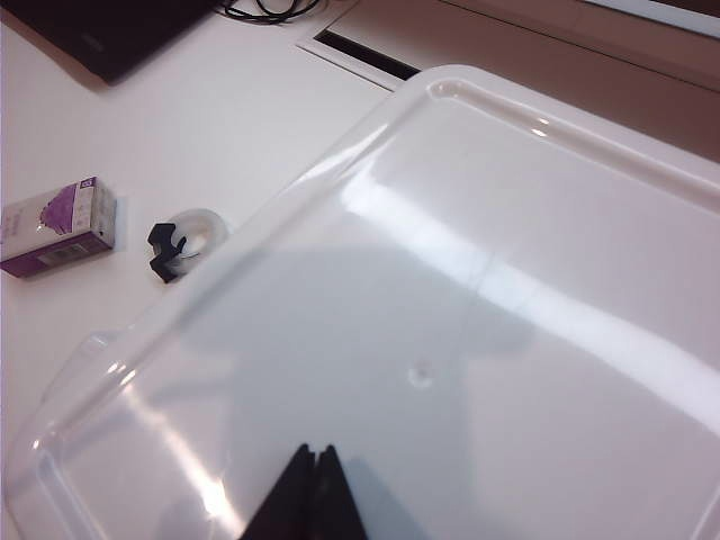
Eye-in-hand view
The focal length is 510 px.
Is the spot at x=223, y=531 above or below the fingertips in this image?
below
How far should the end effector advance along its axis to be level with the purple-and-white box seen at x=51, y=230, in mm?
257
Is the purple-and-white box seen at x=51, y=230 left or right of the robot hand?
left
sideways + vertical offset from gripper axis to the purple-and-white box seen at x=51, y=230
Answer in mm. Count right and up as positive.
-219, -85
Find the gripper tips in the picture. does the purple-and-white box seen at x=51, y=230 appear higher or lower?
higher
